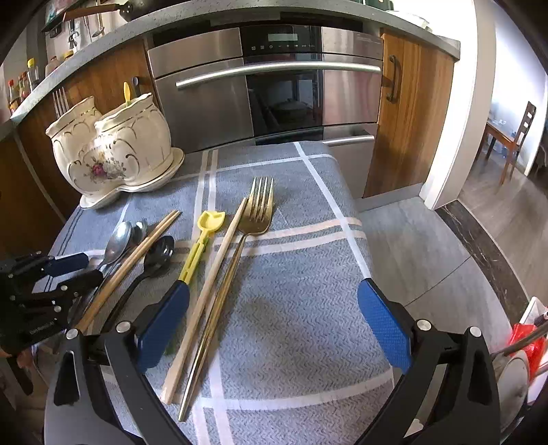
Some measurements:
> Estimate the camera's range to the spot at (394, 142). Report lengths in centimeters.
Roughly 63.1 centimeters
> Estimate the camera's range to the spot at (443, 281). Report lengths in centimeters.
Roughly 60.1 centimeters
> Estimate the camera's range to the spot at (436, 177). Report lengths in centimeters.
Roughly 76.5 centimeters
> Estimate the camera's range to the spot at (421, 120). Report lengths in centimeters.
Roughly 57.8 centimeters
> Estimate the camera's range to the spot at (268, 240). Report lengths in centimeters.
Roughly 17.8 centimeters
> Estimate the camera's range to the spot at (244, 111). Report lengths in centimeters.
Roughly 45.0 centimeters
